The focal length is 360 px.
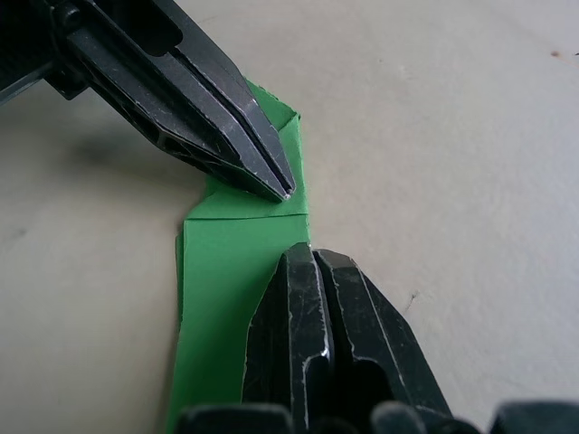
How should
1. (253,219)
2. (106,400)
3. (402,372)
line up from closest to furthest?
1. (402,372)
2. (106,400)
3. (253,219)

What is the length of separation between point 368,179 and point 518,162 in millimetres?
56

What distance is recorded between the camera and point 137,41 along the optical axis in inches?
3.66

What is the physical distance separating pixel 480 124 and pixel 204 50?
0.104 metres

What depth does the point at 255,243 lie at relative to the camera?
0.104m

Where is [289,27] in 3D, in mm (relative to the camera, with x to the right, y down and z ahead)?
(0, -85, 160)

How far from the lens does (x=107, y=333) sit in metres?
0.093

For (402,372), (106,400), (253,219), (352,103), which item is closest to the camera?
(402,372)

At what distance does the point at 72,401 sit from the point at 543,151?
0.545ft

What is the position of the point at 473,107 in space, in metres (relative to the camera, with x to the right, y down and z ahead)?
(0.073, -0.042, 0.139)

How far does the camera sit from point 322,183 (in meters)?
0.119

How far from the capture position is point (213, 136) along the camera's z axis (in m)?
0.098

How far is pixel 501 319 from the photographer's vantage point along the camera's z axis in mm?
95

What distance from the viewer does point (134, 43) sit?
89 mm

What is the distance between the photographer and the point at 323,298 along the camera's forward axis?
70 mm

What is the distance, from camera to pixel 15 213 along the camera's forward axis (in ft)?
0.360

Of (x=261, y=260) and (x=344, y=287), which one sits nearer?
(x=344, y=287)

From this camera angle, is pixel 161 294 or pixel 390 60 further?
pixel 390 60

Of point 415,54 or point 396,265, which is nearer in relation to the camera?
point 396,265

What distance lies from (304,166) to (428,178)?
4.3 centimetres

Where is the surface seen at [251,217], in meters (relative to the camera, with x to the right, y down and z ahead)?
(-0.012, 0.001, 0.109)

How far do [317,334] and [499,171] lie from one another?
0.325ft
